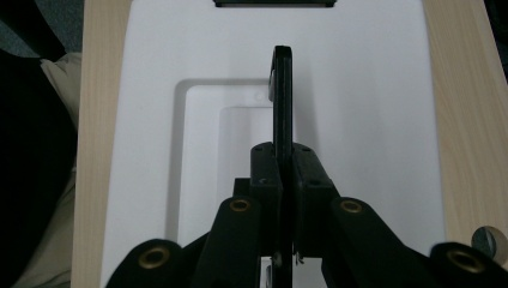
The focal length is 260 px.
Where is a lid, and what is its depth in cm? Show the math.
Location: (360, 90)
Edge pixels: (115, 140), (434, 115)
Size in the image = √((434 - 115)² + (140 - 115)²) = 320 px
Physical size ≈ 14.9 cm
Depth = focal length × physical size / size in the image = 260 × 14.9 / 320 = 12.1 cm
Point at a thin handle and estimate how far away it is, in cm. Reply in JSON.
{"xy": [282, 90], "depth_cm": 9.2}
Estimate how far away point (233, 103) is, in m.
0.133
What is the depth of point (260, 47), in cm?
13.2
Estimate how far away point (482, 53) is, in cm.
38.4
